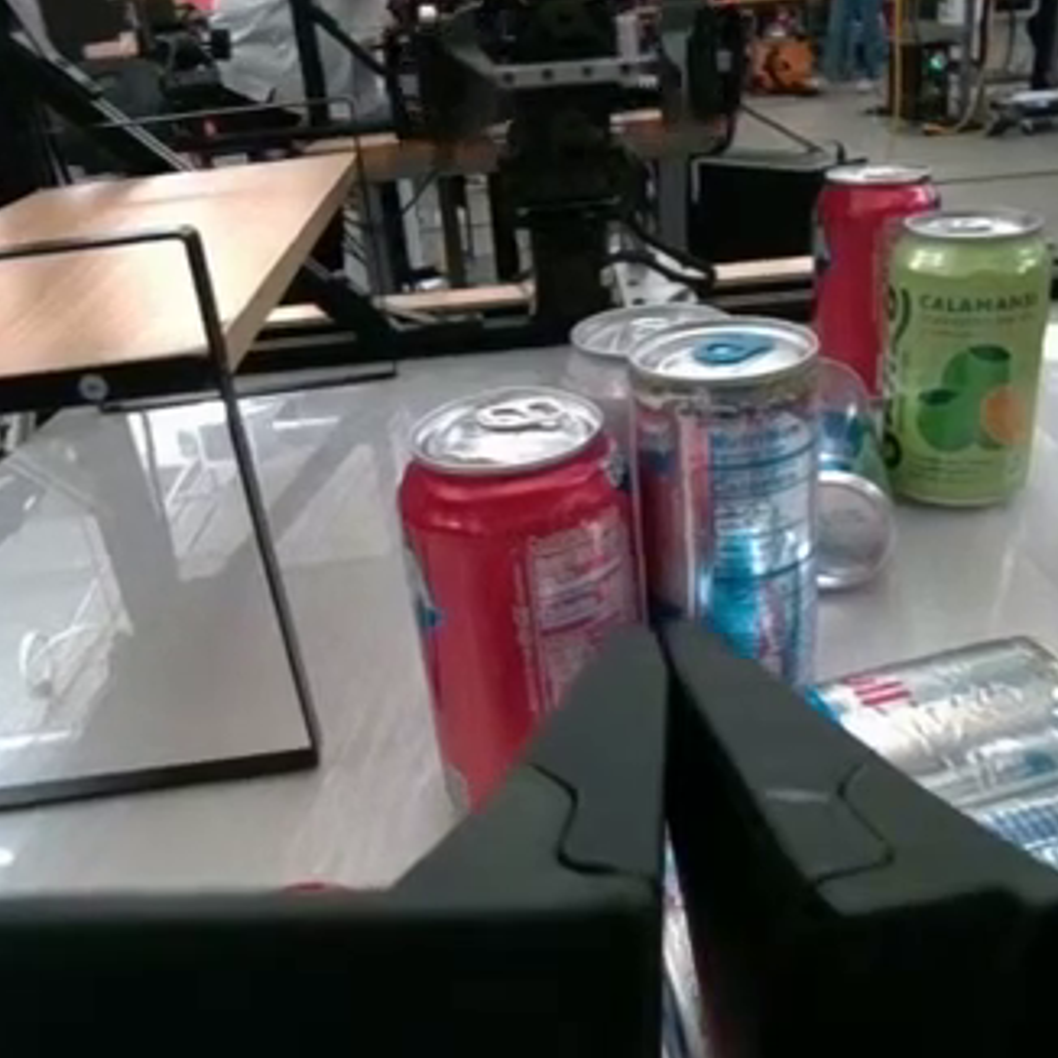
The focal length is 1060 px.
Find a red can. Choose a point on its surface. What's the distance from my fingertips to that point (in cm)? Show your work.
Where the fingertips would meet: at (659, 695), depth ≈ 10.9 cm
Red can: at (517, 595), depth ≈ 27.0 cm
Ahead = object depth - fingertip depth = 27.0 - 10.9 = 16.1 cm
Right of the fingertips ≈ -2.1 cm
Down from the fingertips ≈ 0.2 cm
Total distance = √(ahead² + right² + down²) = √(16.1² + (-2.1)² + 0.2²) = 16.2 cm
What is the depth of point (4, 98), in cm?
67.0
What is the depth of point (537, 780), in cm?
7.4
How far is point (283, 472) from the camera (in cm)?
60.1
